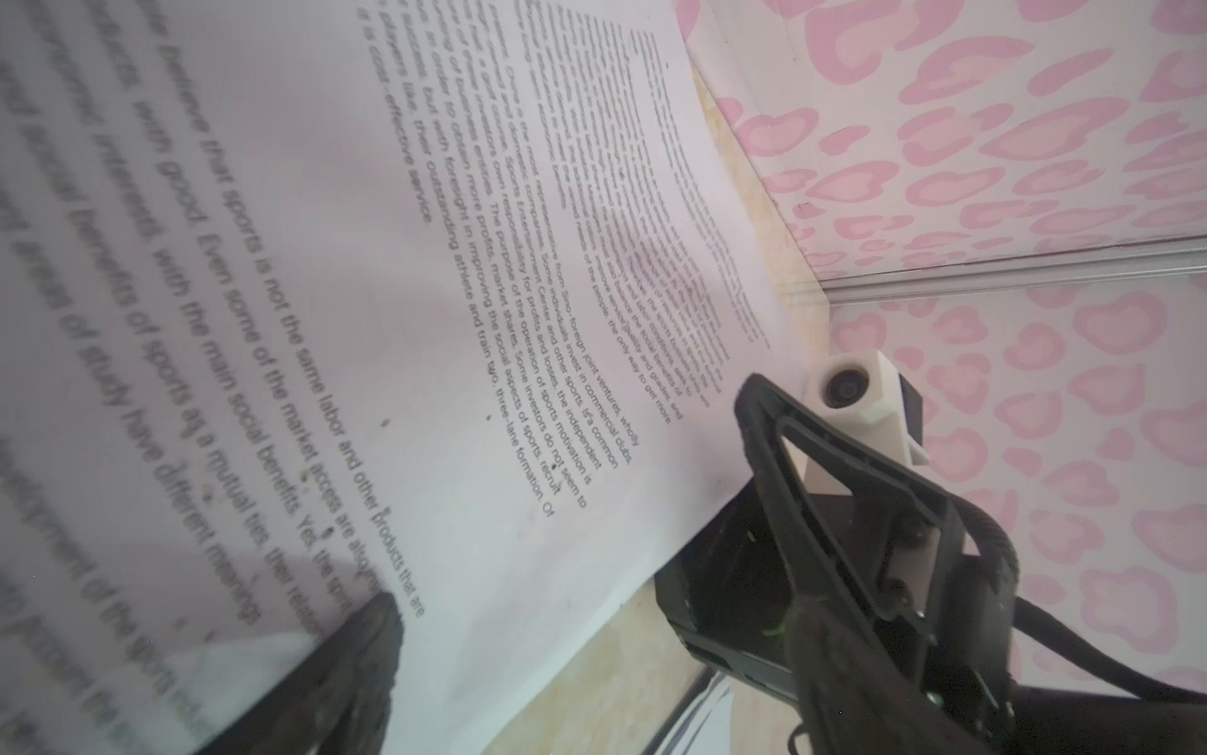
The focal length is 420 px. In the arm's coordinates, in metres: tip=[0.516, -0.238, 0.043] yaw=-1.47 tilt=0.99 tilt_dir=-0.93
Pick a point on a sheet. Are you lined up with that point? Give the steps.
Sheet: at (391, 316)
Spot straight below the gripper: (472, 570)
Gap right in the image ~ -0.020 m
Gap up in the image ~ 0.065 m
Image right, in the arm's axes = (cos(yaw), sin(yaw)) = (cos(-1.47), sin(-1.47)) = (0.101, -0.995)
Image up, in the arm's axes = (-sin(yaw), cos(yaw)) = (0.995, 0.101)
Move = gap right * image right + gap up * image up = -0.020 * (0.101, -0.995) + 0.065 * (0.995, 0.101) = (0.063, 0.026) m
Target = tip + move = (0.516, -0.238) + (0.063, 0.026) = (0.579, -0.212) m
Distance to move = sqrt(0.063**2 + 0.026**2) = 0.068 m
Lined up (within 0.02 m)? 0.068 >= 0.02, so no
